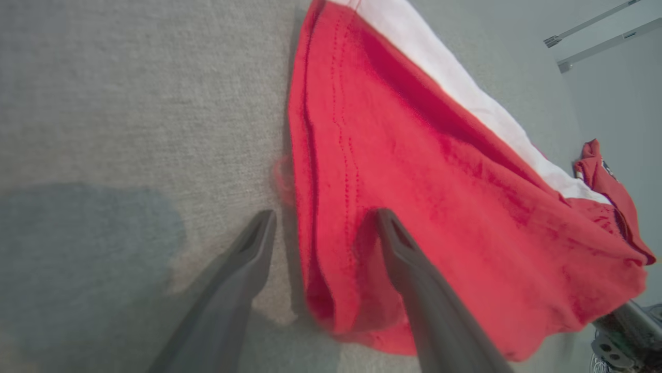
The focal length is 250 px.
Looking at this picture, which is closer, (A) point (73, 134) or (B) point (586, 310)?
(A) point (73, 134)

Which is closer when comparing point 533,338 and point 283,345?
point 283,345

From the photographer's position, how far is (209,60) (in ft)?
0.28

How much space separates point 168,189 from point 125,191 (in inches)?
0.41

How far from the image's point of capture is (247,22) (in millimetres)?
99

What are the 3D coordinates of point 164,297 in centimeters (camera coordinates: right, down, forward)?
(-4.7, 2.8, 7.0)

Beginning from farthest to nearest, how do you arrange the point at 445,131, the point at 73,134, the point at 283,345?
1. the point at 445,131
2. the point at 283,345
3. the point at 73,134

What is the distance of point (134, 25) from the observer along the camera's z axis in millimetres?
75

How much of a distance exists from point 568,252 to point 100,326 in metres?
0.25

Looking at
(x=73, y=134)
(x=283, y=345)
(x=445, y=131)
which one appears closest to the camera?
(x=73, y=134)

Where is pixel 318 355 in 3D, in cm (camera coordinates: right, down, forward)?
(-0.5, 6.2, 9.9)

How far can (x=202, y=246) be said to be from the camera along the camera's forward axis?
0.08 metres

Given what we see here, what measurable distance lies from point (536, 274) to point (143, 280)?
20.6 cm

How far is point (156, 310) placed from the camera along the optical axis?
0.224 feet

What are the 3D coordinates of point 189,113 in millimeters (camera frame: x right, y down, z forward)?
(-46, -27, 80)

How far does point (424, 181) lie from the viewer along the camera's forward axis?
13.1 centimetres

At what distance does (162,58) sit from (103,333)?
0.264 feet

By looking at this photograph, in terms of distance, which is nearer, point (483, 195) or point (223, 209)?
point (223, 209)

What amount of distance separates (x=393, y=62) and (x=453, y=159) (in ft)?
0.22

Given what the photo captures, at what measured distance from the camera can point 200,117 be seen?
0.08 meters

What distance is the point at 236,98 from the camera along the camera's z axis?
0.09m

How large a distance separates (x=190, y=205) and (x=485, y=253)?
14.8cm

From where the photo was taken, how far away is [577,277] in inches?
6.85
